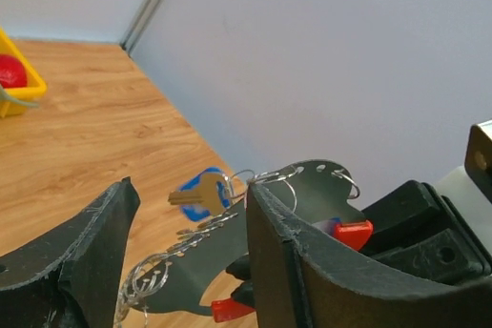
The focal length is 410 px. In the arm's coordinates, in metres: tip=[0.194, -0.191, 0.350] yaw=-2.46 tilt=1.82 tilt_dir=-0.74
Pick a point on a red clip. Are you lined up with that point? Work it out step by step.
Red clip: pixel (229, 310)
Spot straight below the gripper: below the picture
Error right in the picture: about 0.080 m
Error up in the picture: about 0.027 m
Picture right, in the arm's axes = (cos(yaw), sin(yaw)) = (cos(-2.46), sin(-2.46)) = (-0.777, -0.630)
Picture up, in the arm's axes = (-sin(yaw), cos(yaw)) = (0.630, -0.777)
Move = error right * picture right + error up * picture up = 0.080 * (-0.777, -0.630) + 0.027 * (0.630, -0.777) = (-0.045, -0.071) m
New position = tip + move = (0.194, -0.191) + (-0.045, -0.071) = (0.149, -0.262) m
Length of the move = sqrt((-0.045)^2 + (-0.071)^2) = 0.084 m
Lined up (within 0.02 m)? 0.084 >= 0.02, so no
